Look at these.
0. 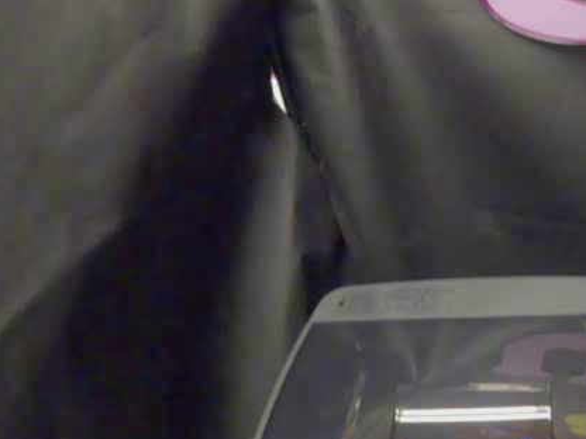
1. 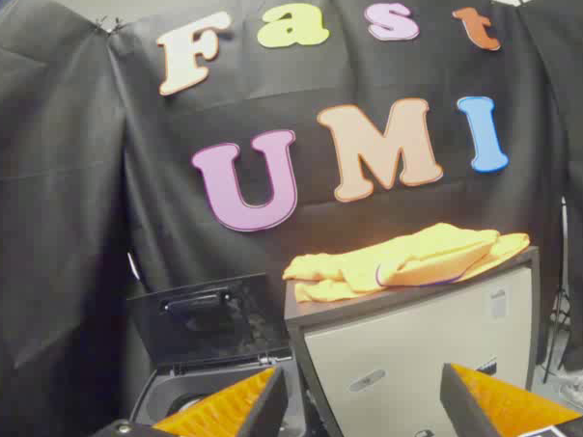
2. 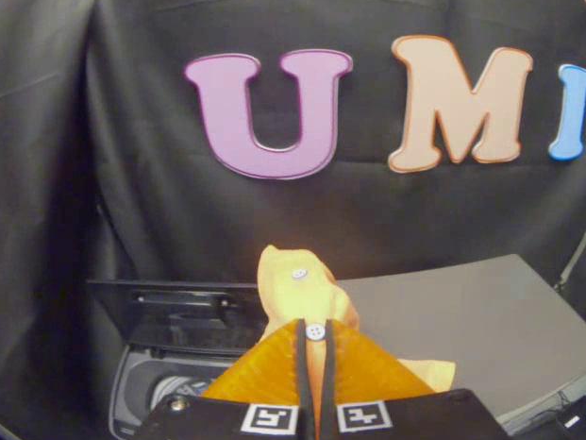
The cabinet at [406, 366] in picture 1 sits 36.2 centimeters from the camera.
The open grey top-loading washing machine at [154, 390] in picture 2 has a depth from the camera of 50.3 centimeters.
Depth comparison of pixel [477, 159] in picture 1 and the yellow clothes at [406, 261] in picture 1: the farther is pixel [477, 159] in picture 1.
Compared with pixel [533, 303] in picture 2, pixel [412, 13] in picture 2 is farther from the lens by 6.6 centimeters.
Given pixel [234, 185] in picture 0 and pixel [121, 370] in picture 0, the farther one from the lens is pixel [234, 185] in picture 0.
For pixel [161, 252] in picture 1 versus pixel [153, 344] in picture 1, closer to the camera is pixel [153, 344] in picture 1.
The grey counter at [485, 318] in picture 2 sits 33.6 centimeters from the camera.
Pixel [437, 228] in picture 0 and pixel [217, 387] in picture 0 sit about 29.2 centimeters from each other.
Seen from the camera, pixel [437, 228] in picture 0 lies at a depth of 46.3 centimeters.
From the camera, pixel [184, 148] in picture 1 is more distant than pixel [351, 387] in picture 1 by 52.3 centimeters.
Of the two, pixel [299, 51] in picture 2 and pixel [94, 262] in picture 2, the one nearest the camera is pixel [299, 51] in picture 2.
